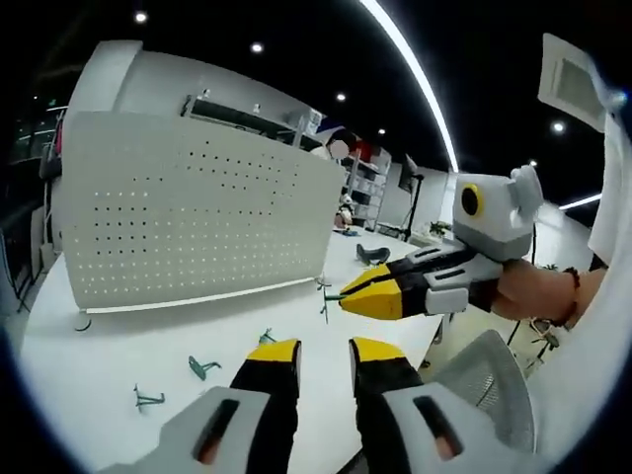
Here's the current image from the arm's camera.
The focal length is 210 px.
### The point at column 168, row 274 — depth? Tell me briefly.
Looks like 33.0 centimetres.

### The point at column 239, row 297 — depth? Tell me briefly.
Looks like 46.6 centimetres.

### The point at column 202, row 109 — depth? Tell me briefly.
Looks like 174.2 centimetres.

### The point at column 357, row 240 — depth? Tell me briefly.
Looks like 151.2 centimetres.

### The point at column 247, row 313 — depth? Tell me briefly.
Looks like 41.6 centimetres.

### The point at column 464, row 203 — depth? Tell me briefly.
Looks like 14.5 centimetres.

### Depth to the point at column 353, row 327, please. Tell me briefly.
It's roughly 45.5 centimetres from the lens.

